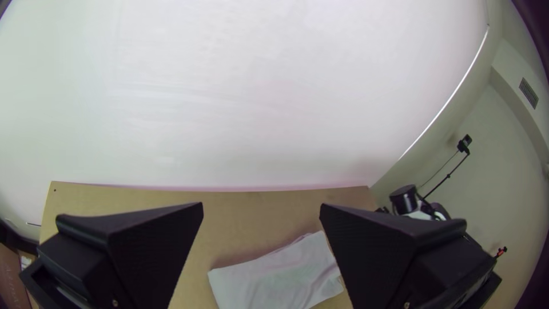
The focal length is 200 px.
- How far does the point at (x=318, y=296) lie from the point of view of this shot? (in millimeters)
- 406 millimeters
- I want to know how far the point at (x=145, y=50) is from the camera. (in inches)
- 8.6 inches
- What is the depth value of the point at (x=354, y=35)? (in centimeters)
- 30.3 centimeters
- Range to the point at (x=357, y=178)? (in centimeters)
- 85.7 centimeters
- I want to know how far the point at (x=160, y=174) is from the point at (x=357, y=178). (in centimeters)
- 81.5 centimeters
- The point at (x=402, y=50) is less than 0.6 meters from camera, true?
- Yes
